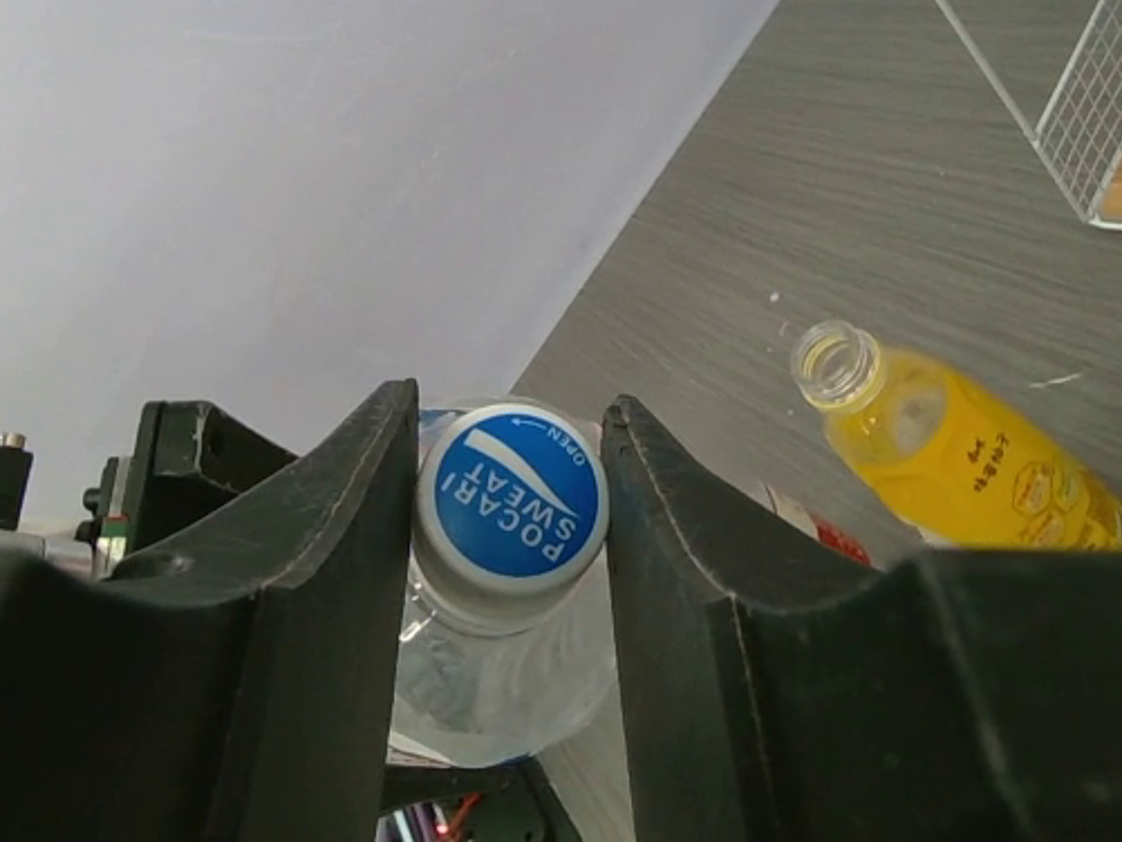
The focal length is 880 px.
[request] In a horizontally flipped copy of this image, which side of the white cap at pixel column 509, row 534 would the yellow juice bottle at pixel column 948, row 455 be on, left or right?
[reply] left
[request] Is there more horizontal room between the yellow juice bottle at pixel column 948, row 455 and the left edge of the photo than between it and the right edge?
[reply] yes
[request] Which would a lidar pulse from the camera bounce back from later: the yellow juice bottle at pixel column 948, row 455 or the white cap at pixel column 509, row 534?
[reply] the yellow juice bottle
